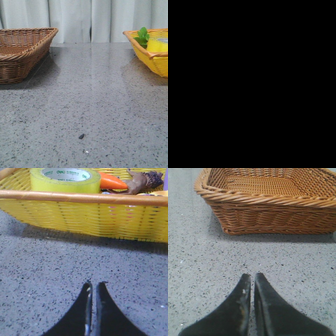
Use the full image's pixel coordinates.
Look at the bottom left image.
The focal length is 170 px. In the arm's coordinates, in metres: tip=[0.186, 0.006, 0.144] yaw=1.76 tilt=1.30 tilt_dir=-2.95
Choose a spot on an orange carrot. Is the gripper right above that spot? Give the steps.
Orange carrot: at (111, 182)
Spot straight below the gripper: (95, 327)
Offset right in the image ≈ 0.040 m
Offset up in the image ≈ 0.258 m
Image right, in the arm's axes = (cos(yaw), sin(yaw)) = (cos(1.76), sin(1.76)) = (-0.188, 0.982)
Image up, in the arm's axes = (-sin(yaw), cos(yaw)) = (-0.982, -0.188)
Move = offset right × image right + offset up × image up = 0.040 × (-0.188, 0.982) + 0.258 × (-0.982, -0.188) = (-0.261, -0.009) m
Target = tip + move = (0.186, 0.006) + (-0.261, -0.009) = (-0.075, -0.003) m
Length of the move = √((-0.261)² + (-0.009)²) = 0.261 m
Lined up (within 0.02 m)? 0.261 ≥ 0.02, so no
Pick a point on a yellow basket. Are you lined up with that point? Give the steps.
Yellow basket: at (95, 217)
Spot straight below the gripper: (95, 327)
Offset right in the image ≈ 0.004 m
Offset up in the image ≈ 0.100 m
Image right, in the arm's axes = (cos(yaw), sin(yaw)) = (cos(1.76), sin(1.76)) = (-0.188, 0.982)
Image up, in the arm's axes = (-sin(yaw), cos(yaw)) = (-0.982, -0.188)
Move = offset right × image right + offset up × image up = 0.004 × (-0.188, 0.982) + 0.100 × (-0.982, -0.188) = (-0.099, -0.015) m
Target = tip + move = (0.186, 0.006) + (-0.099, -0.015) = (0.087, -0.009) m
Length of the move = √((-0.099)² + (-0.015)²) = 0.100 m
Lined up (within 0.02 m)? 0.100 ≥ 0.02, so no
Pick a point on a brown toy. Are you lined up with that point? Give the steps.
Brown toy: at (142, 182)
Spot straight below the gripper: (95, 327)
Offset right in the image ≈ 0.103 m
Offset up in the image ≈ 0.271 m
Image right, in the arm's axes = (cos(yaw), sin(yaw)) = (cos(1.76), sin(1.76)) = (-0.188, 0.982)
Image up, in the arm's axes = (-sin(yaw), cos(yaw)) = (-0.982, -0.188)
Move = offset right × image right + offset up × image up = 0.103 × (-0.188, 0.982) + 0.271 × (-0.982, -0.188) = (-0.285, 0.050) m
Target = tip + move = (0.186, 0.006) + (-0.285, 0.050) = (-0.099, 0.056) m
Length of the move = √((-0.285)² + 0.050²) = 0.289 m
Lined up (within 0.02 m)? 0.289 ≥ 0.02, so no
